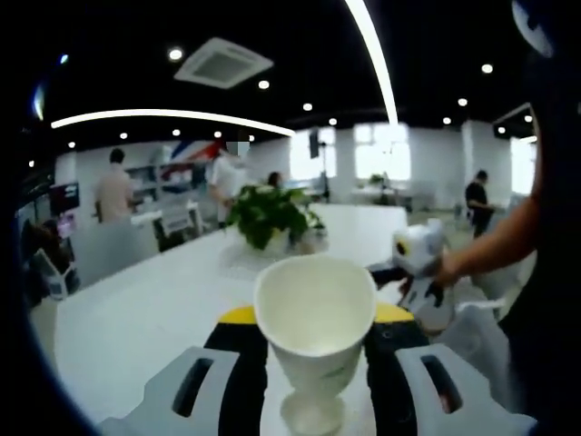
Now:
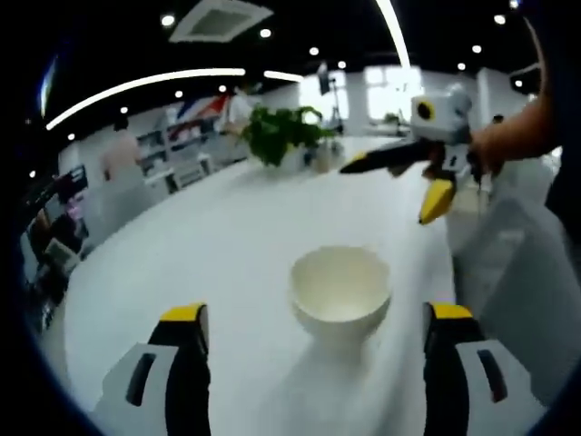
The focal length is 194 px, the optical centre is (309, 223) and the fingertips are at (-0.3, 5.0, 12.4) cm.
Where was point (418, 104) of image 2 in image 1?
[396, 243]
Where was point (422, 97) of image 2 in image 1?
[400, 237]
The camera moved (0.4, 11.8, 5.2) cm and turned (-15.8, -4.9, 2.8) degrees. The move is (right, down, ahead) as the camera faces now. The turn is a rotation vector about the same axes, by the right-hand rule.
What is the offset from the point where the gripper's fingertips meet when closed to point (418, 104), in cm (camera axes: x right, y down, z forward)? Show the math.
Same point in image 1: (396, 243)
Lens distortion: too large to triangulate
Depth ~ 17.9 cm
Right of the camera ~ 13.5 cm
Down from the camera ~ -14.7 cm
Offset = (right, down, depth) - fingertips = (13.5, -14.7, 17.9) - (-0.3, 5.0, 12.4) = (13.8, -19.7, 5.5) cm
Between the fingers? no
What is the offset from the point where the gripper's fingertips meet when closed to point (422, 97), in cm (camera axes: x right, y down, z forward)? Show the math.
Same point in image 1: (400, 237)
Lens distortion: too large to triangulate
Depth ~ 17.0 cm
Right of the camera ~ 13.9 cm
Down from the camera ~ -15.4 cm
Offset = (right, down, depth) - fingertips = (13.9, -15.4, 17.0) - (-0.3, 5.0, 12.4) = (14.2, -20.4, 4.6) cm
Between the fingers? no
